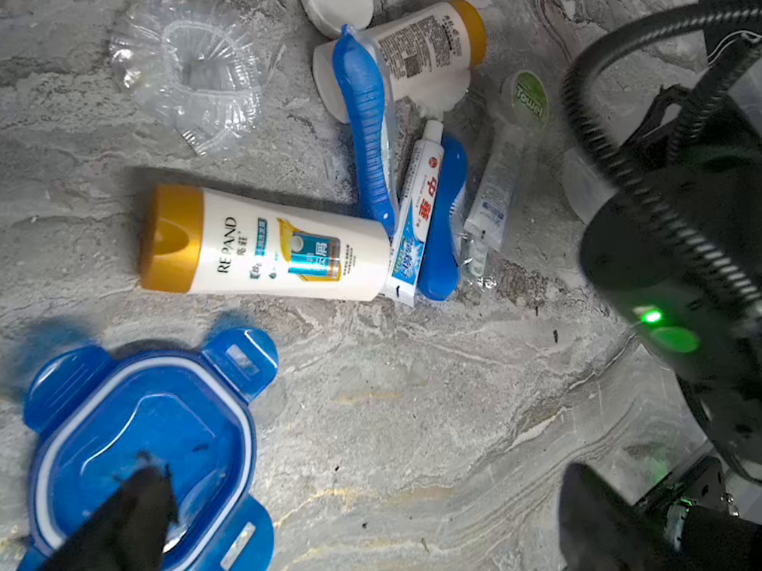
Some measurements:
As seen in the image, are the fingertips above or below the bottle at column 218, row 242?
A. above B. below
B
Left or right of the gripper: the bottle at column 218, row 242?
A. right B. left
B
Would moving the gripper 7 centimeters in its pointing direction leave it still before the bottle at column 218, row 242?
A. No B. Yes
B
